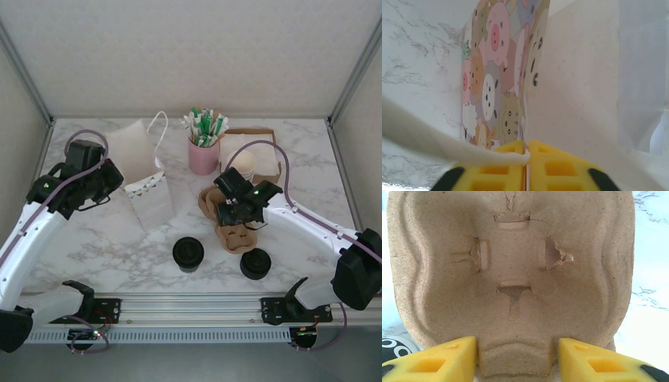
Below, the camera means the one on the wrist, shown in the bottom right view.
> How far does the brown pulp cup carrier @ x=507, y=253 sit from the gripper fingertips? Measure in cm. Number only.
6.0
